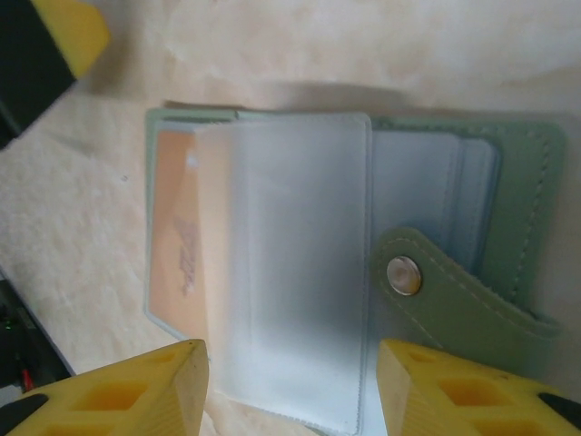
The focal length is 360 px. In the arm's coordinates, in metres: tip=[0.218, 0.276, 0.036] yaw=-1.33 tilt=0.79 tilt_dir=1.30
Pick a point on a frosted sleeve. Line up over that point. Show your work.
Frosted sleeve: pixel (282, 273)
Where the gripper would land: (337, 333)
Gap right in the picture ≈ -0.020 m
Gap up in the picture ≈ 0.016 m
Picture right, in the arm's axes = (cos(yaw), sin(yaw)) = (cos(-1.33), sin(-1.33)) = (0.238, -0.971)
Picture up, in the arm's axes = (-sin(yaw), cos(yaw)) = (0.971, 0.238)
Move = gap right × picture right + gap up × picture up = -0.020 × (0.238, -0.971) + 0.016 × (0.971, 0.238) = (0.011, 0.023) m
Goal = tip + move = (0.218, 0.276) + (0.011, 0.023) = (0.229, 0.299) m
Length of the move = √(0.011² + 0.023²) = 0.025 m
Lined up to begin with (within 0.02 m)? 0.025 ≥ 0.02, so no
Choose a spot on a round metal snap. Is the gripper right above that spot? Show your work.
Round metal snap: pixel (404, 275)
Where the gripper would land: (337, 333)
Gap right in the picture ≈ 0.022 m
Gap up in the picture ≈ 0.022 m
Picture right, in the arm's axes = (cos(yaw), sin(yaw)) = (cos(-1.33), sin(-1.33)) = (0.238, -0.971)
Picture up, in the arm's axes = (-sin(yaw), cos(yaw)) = (0.971, 0.238)
Move = gap right × picture right + gap up × picture up = 0.022 × (0.238, -0.971) + 0.022 × (0.971, 0.238) = (0.027, -0.016) m
Goal = tip + move = (0.218, 0.276) + (0.027, -0.016) = (0.245, 0.260) m
Length of the move = √(0.027² + (-0.016)²) = 0.031 m
Lined up (within 0.02 m)? 0.031 ≥ 0.02, so no
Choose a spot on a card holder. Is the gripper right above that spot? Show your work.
Card holder: pixel (531, 201)
Where the gripper would land: (337, 333)
Gap right in the picture ≈ 0.047 m
Gap up in the picture ≈ 0.041 m
Picture right, in the arm's axes = (cos(yaw), sin(yaw)) = (cos(-1.33), sin(-1.33)) = (0.238, -0.971)
Picture up, in the arm's axes = (-sin(yaw), cos(yaw)) = (0.971, 0.238)
Move = gap right × picture right + gap up × picture up = 0.047 × (0.238, -0.971) + 0.041 × (0.971, 0.238) = (0.051, -0.036) m
Goal = tip + move = (0.218, 0.276) + (0.051, -0.036) = (0.269, 0.240) m
Length of the move = √(0.051² + (-0.036)²) = 0.062 m
Lined up (within 0.02 m)? 0.062 ≥ 0.02, so no
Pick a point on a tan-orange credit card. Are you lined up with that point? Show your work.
Tan-orange credit card: pixel (173, 236)
Where the gripper would land: (337, 333)
Gap right in the picture ≈ -0.088 m
Gap up in the picture ≈ 0.022 m
Picture right, in the arm's axes = (cos(yaw), sin(yaw)) = (cos(-1.33), sin(-1.33)) = (0.238, -0.971)
Picture up, in the arm's axes = (-sin(yaw), cos(yaw)) = (0.971, 0.238)
Move = gap right × picture right + gap up × picture up = -0.088 × (0.238, -0.971) + 0.022 × (0.971, 0.238) = (0.000, 0.091) m
Goal = tip + move = (0.218, 0.276) + (0.000, 0.091) = (0.218, 0.367) m
Length of the move = √(0.000² + 0.091²) = 0.091 m
Lined up (within 0.02 m)? 0.091 ≥ 0.02, so no
